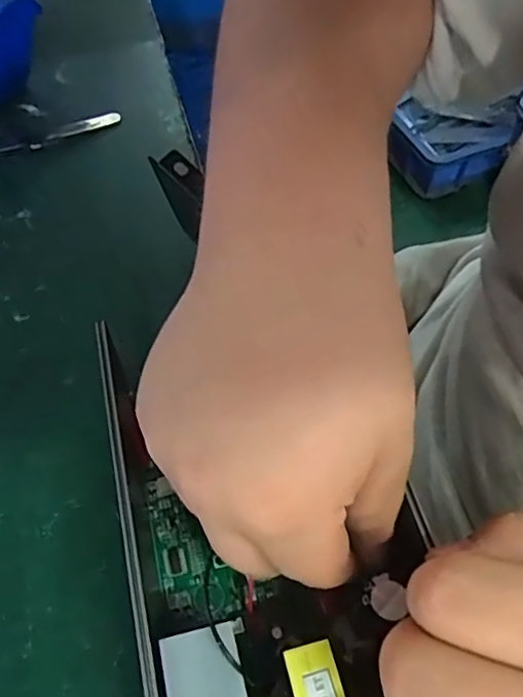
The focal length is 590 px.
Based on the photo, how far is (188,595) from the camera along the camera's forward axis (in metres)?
0.235

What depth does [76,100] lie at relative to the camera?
0.438m

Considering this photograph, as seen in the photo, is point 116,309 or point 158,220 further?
point 158,220

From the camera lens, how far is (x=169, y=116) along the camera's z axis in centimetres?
42.5

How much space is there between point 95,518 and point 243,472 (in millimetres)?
130

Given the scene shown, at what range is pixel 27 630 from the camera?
0.236 metres

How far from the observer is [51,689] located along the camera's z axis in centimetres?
22.5

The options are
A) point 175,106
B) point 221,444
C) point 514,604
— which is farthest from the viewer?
point 175,106

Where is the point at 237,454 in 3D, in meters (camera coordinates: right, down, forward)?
(-0.006, 0.028, 0.159)

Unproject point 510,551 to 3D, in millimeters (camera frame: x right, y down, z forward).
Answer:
(72, 59, 173)

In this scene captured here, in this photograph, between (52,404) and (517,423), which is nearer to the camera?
(517,423)

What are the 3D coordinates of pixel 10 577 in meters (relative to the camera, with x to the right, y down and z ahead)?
(-0.107, 0.098, 0.247)

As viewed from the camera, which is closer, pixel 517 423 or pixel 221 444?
pixel 221 444

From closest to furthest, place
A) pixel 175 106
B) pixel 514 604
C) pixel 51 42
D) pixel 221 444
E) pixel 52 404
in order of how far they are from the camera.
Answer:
pixel 514 604 → pixel 221 444 → pixel 52 404 → pixel 175 106 → pixel 51 42

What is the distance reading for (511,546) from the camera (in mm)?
174

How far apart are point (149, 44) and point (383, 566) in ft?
1.430

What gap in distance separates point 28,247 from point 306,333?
0.248m

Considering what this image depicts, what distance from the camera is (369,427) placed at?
6.48 inches

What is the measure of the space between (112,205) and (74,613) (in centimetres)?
24.4

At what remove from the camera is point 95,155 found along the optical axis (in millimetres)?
406

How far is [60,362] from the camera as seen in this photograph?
306mm

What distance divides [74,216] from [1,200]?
0.047m

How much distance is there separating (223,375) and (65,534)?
13.7cm
